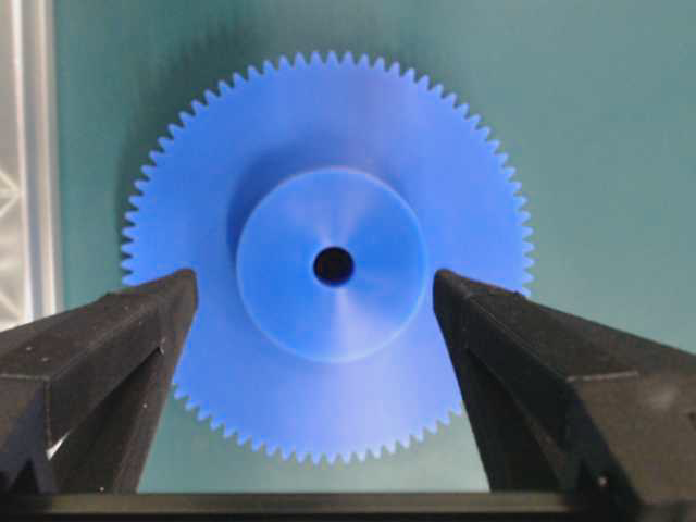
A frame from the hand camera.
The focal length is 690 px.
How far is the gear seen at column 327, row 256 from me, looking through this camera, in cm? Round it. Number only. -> 19
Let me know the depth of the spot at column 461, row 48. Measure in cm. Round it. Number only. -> 22
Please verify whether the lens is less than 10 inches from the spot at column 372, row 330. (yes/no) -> yes
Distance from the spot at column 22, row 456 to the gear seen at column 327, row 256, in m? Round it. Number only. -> 0.12
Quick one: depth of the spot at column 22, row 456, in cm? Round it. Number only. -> 9
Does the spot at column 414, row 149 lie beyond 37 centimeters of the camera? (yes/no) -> no
